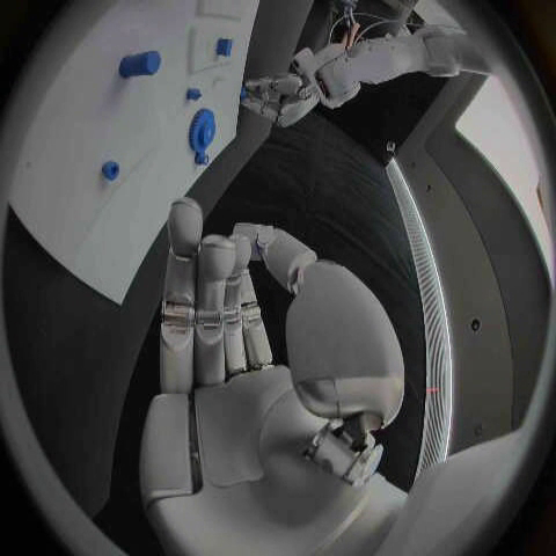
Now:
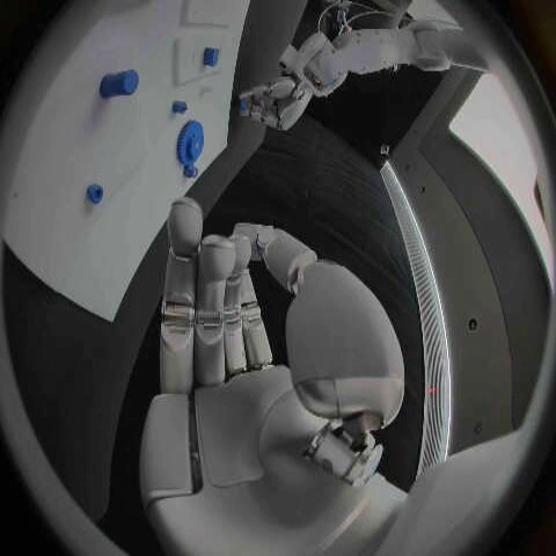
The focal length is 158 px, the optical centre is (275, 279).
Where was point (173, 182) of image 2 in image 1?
[183, 168]
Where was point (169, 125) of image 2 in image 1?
[183, 111]
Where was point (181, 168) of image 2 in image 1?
[192, 155]
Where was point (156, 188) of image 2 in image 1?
[168, 172]
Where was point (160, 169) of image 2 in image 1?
[172, 154]
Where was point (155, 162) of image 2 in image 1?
[168, 146]
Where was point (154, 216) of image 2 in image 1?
[165, 200]
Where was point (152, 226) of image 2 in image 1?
[162, 211]
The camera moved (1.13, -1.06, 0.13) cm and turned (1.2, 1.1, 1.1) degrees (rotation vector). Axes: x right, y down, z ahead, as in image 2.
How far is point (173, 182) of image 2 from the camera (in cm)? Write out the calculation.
Match in image 1: (183, 168)
Lens distortion: too large to triangulate
Depth ≈ 20.1 cm
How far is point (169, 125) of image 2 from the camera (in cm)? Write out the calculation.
Match in image 1: (183, 111)
Lens distortion: too large to triangulate
Depth ≈ 14.2 cm
